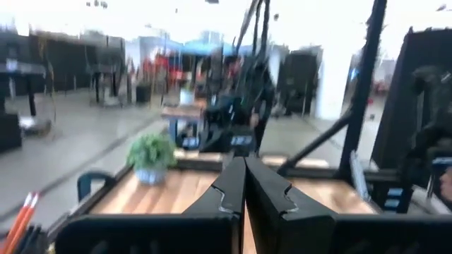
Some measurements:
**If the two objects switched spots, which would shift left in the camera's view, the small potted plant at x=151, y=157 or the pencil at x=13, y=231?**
the small potted plant

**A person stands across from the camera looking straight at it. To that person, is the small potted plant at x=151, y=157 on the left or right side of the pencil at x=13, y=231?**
left

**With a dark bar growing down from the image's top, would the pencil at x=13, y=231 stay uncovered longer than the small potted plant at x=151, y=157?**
yes

